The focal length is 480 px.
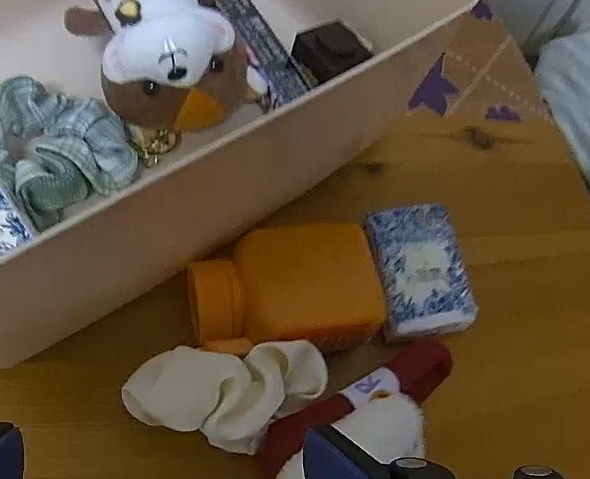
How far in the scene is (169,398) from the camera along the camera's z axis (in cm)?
18.8

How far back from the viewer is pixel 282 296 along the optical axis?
0.705 ft

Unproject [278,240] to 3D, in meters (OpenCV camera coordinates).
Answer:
(-0.008, 0.000, 0.225)

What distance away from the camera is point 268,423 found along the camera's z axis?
20.1 centimetres

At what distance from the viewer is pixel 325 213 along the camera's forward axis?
0.281m

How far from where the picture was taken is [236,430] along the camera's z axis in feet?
0.632

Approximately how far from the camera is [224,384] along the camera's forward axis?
0.197 meters

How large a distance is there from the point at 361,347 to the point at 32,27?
0.278m

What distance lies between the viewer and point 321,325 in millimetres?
217

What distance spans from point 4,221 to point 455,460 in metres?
0.259

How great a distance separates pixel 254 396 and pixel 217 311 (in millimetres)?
42

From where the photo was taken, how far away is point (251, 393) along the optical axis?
198 mm

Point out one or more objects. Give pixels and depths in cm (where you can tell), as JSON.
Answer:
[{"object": "beige bin", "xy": [43, 292]}, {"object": "green scrunchie", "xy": [59, 153]}, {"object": "cream scrunchie", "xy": [228, 392], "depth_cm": 19.6}, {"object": "red-white plush", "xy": [359, 430]}, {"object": "bear plush", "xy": [159, 22]}, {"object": "orange bottle", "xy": [298, 285]}]

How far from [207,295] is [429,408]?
0.142m

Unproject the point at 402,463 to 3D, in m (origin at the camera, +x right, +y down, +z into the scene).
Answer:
(0.027, 0.048, 0.097)
